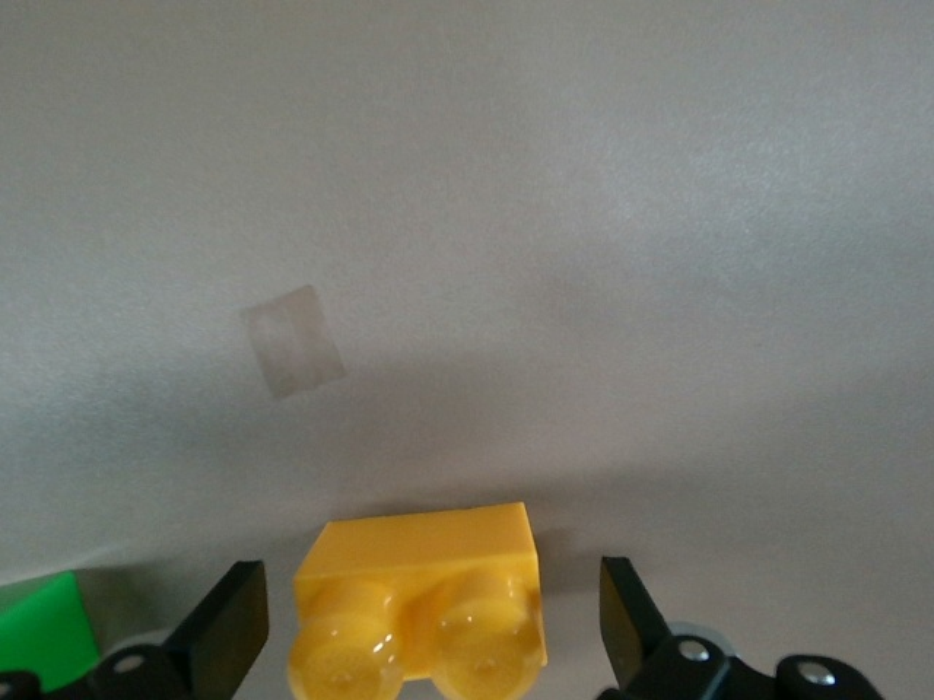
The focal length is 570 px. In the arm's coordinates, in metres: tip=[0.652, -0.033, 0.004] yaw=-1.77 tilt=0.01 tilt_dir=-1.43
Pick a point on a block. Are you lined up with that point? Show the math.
Block: at (425, 576)
Where the gripper would land: (436, 570)
Error right in the picture ~ -0.002 m
Error up in the picture ~ 0.008 m
Picture right, in the arm's axes = (cos(yaw), sin(yaw)) = (cos(-1.77), sin(-1.77)) = (-0.198, -0.980)
Picture up, in the arm's axes = (-sin(yaw), cos(yaw)) = (0.980, -0.198)
Move = error right * picture right + error up * picture up = -0.002 * (-0.198, -0.980) + 0.008 * (0.980, -0.198) = (0.008, 0.000) m
New position = tip + move = (0.652, -0.033) + (0.008, 0.000) = (0.660, -0.033) m
Length of the move = sqrt(0.008**2 + 0.000**2) = 0.008 m
Lined up (within 0.02 m)? 0.008 < 0.02, so yes
